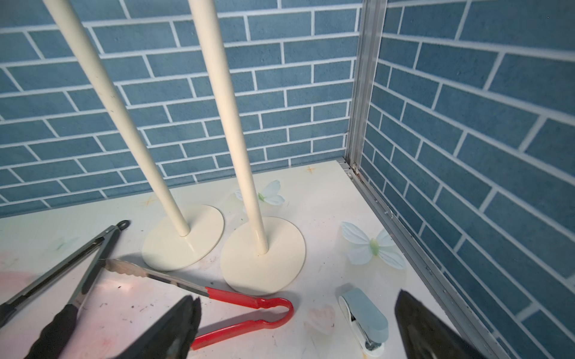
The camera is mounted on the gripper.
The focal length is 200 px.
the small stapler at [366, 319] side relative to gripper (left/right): Right.
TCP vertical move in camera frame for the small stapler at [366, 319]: Down.
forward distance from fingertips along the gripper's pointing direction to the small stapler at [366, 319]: 7.4 centimeters.
